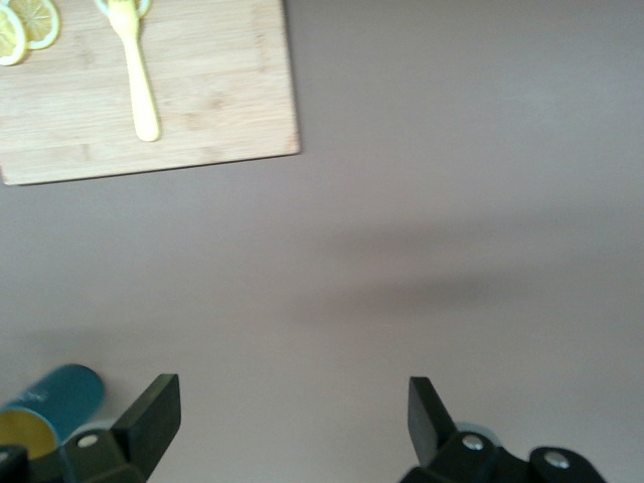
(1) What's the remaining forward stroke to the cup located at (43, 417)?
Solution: Approx. 22cm.
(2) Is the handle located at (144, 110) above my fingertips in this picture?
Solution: Yes.
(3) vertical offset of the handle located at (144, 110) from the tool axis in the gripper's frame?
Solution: You'd move 17cm up.
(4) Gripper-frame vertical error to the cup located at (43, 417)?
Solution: The gripper should go 15cm down.
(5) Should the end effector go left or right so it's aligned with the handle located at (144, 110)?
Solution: Hmm, left.
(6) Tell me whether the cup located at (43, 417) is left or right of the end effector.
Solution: Going by the photo, left.
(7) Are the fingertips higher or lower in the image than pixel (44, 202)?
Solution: The fingertips are lower in the image.
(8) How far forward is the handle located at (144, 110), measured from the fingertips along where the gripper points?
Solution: Close to 28cm.
